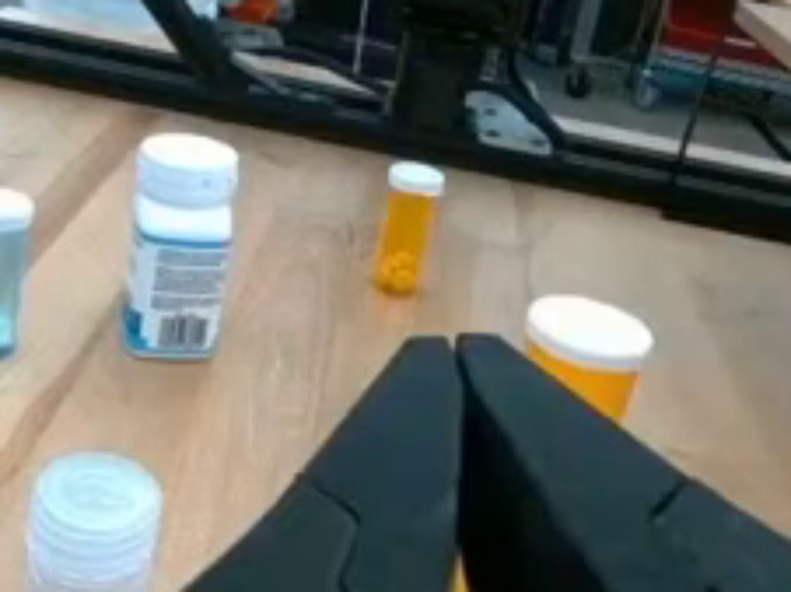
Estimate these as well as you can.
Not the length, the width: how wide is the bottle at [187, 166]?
~4 cm

